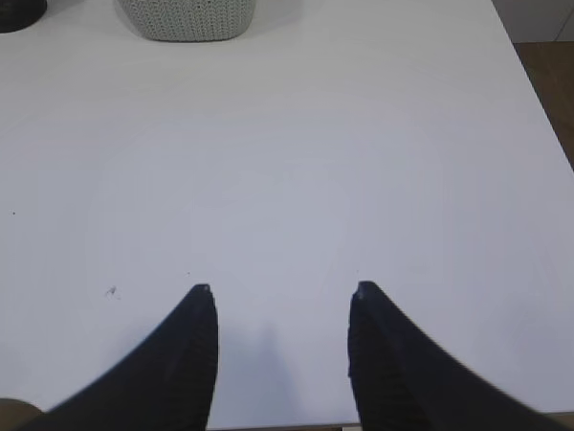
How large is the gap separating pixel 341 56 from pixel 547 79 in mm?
1292

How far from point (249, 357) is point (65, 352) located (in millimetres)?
127

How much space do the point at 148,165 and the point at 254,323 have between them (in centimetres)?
17.2

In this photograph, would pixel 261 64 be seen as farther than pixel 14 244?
Yes

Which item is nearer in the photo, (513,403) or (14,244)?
(513,403)

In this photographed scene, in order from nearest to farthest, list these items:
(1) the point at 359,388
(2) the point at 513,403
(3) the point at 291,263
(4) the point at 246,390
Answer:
(2) the point at 513,403, (1) the point at 359,388, (4) the point at 246,390, (3) the point at 291,263

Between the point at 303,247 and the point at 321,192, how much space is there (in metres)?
0.055

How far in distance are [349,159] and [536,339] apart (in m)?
0.199

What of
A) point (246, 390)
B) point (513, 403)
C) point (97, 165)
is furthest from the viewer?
point (97, 165)

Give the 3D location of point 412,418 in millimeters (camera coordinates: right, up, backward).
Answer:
(19, -30, -72)

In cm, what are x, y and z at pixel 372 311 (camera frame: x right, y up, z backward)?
(1.8, -2.0, -10.0)

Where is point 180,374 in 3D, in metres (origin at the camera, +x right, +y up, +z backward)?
(-0.019, -0.028, -0.084)

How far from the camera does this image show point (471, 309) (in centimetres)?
34.8

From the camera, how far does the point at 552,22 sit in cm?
148.7

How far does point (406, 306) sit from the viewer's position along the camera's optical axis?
1.143 ft

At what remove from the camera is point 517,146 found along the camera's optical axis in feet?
1.401

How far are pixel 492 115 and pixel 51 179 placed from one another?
15.92 inches

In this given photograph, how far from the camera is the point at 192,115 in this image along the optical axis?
44.4cm

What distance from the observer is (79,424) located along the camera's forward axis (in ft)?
0.213

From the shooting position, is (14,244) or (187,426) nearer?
(187,426)

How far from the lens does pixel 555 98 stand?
1.454 meters

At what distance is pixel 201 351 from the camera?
3.92 inches

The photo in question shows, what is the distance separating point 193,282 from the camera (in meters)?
0.357
